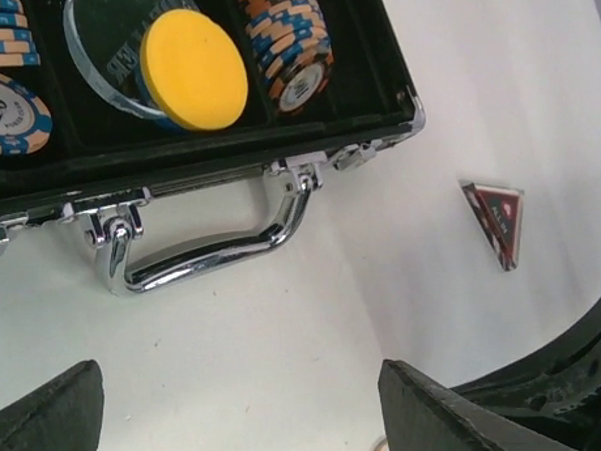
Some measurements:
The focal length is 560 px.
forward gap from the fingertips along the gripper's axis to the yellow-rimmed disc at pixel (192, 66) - 13.8 cm
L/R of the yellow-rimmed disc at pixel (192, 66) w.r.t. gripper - left
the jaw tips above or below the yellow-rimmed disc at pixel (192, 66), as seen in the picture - below
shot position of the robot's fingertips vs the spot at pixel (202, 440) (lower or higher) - higher
